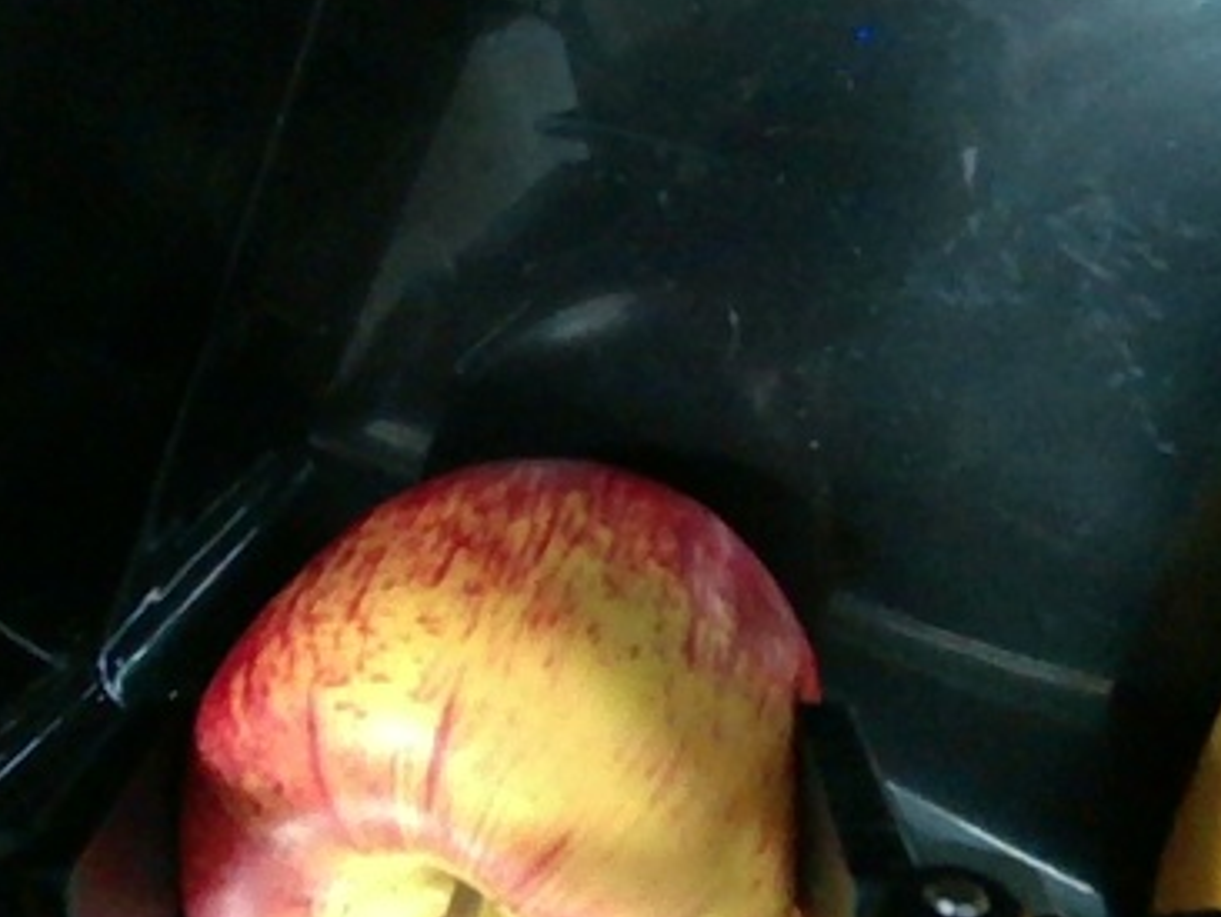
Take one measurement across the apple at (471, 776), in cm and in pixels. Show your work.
True span ≈ 6.5 cm
Opposite edges: (191, 776), (792, 776)
Span in the image = 792 - 191 = 601 px
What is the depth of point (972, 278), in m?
0.16
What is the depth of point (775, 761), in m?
0.14
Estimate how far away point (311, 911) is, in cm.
13.6
